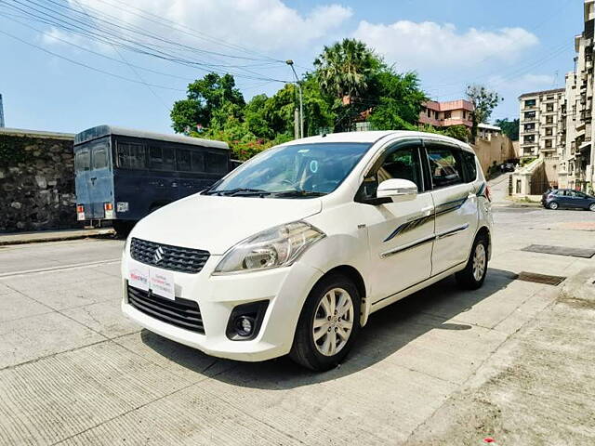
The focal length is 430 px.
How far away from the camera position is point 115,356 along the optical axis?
3.36 meters

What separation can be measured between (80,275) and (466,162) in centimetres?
554

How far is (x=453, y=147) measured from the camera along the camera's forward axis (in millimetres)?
4941

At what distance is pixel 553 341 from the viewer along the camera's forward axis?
11.7 ft

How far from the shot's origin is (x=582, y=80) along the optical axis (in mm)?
45906

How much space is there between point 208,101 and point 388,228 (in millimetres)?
56343

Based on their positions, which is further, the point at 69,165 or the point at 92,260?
the point at 69,165

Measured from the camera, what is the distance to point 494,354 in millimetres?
3340

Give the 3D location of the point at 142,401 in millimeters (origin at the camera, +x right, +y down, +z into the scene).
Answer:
(-951, 1100, 2668)

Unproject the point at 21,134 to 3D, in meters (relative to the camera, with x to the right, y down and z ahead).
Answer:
(-8.72, -2.81, 13.74)

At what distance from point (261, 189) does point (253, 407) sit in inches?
70.1

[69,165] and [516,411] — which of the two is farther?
[69,165]

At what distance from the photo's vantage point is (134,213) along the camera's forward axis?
1147cm

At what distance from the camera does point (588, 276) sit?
19.4 feet

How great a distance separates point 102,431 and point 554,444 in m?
2.36

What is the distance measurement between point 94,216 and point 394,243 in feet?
34.1

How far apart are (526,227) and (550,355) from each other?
38.8ft

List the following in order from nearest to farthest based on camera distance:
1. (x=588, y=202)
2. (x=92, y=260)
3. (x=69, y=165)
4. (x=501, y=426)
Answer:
(x=501, y=426) < (x=92, y=260) < (x=69, y=165) < (x=588, y=202)

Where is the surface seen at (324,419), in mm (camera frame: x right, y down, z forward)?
(155, 1110, 2451)

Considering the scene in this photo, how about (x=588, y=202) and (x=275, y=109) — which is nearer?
(x=588, y=202)

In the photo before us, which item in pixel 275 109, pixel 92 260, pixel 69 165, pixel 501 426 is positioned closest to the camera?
pixel 501 426

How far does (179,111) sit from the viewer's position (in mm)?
55750

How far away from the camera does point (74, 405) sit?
8.63ft
